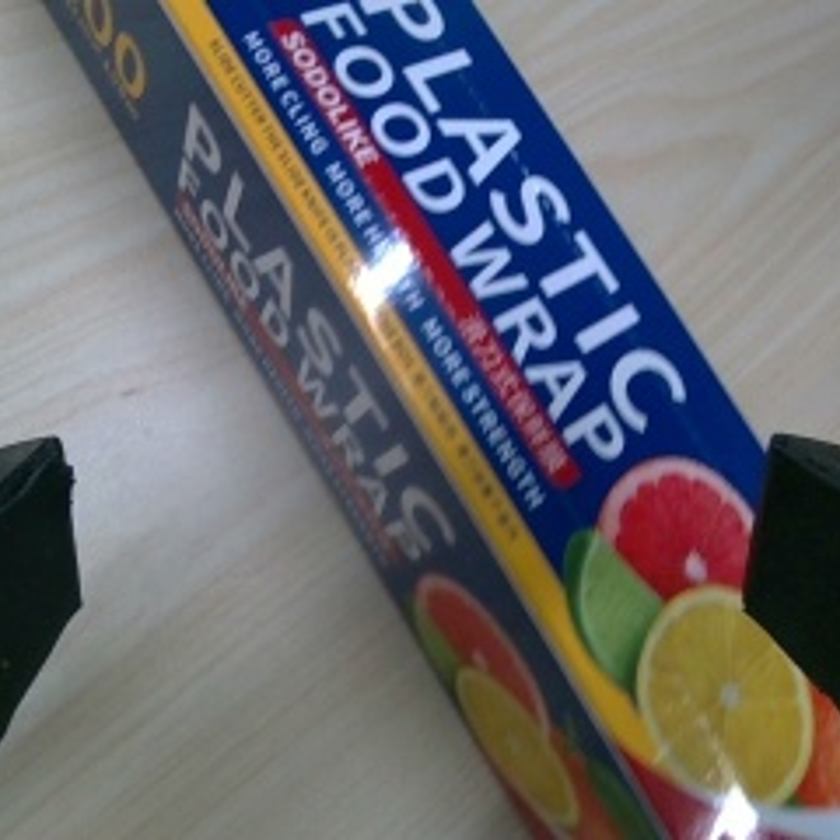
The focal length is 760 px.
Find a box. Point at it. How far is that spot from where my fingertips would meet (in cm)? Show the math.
Where the fingertips would meet: at (405, 463), depth ≈ 11.2 cm
Box: at (533, 446), depth ≈ 11.1 cm
Forward = object depth - fingertip depth = 11.1 - 11.2 = -0.1 cm
Right of the fingertips ≈ 1.9 cm
Down from the fingertips ≈ -0.3 cm
Straight-line distance = √(forward² + right² + down²) = √((-0.1)² + 1.9² + (-0.3)²) = 1.9 cm
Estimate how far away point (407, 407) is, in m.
0.111
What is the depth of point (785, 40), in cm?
23.2
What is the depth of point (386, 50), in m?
0.124
